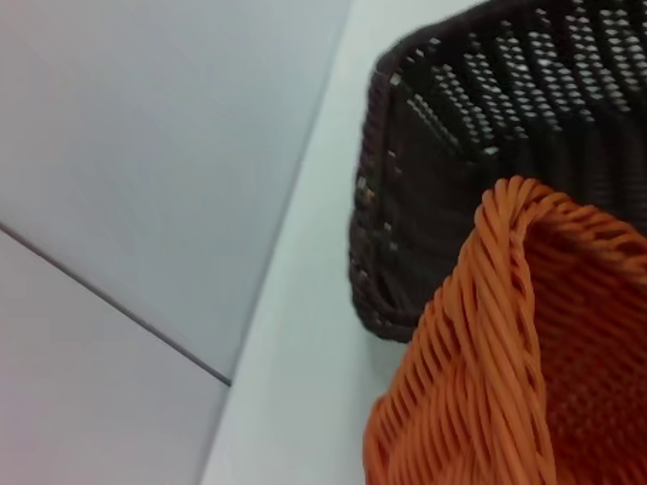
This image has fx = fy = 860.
1. Distance of the brown basket at (587, 121) from the lens? (Unit: cm) Leave out the unit.
51.9
2. Is the spot at (427, 142) nearer the camera than the spot at (57, 347) is? Answer yes or no.
no
3. does the spot at (22, 246) sit further than 70cm away from the lens
Answer yes or no.
no
4. What is the depth value of the spot at (472, 88)? (Unit: cm) Leave out the unit.
52.8
5. What is the true 3D distance from the spot at (499, 46) to the spot at (427, 142)? (Unit: cm) Leave out the unit.
7.4
6. Say how far the brown basket at (587, 121) is from the spot at (57, 347). (Unit: cm) Leave out the unit.
32.8
7. Tell me the distance between the camera and the spot at (414, 286). (Unit: cm) Leave out the unit.
47.3
